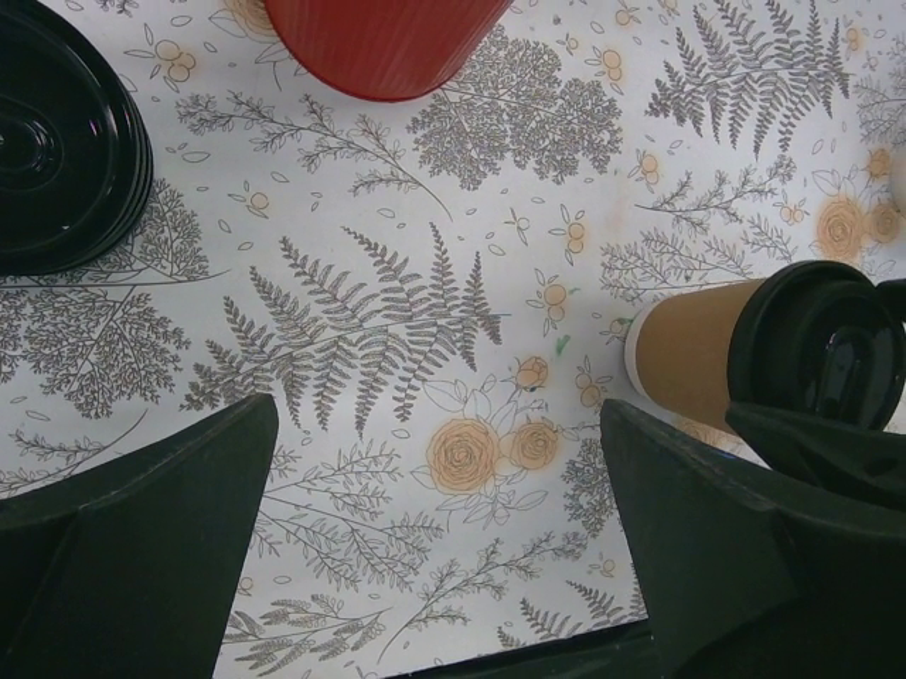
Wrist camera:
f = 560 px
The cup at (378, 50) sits 15.2 centimeters from the gripper's fingertips.
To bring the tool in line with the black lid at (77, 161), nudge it left.
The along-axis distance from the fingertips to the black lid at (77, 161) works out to 8.8 centimeters.
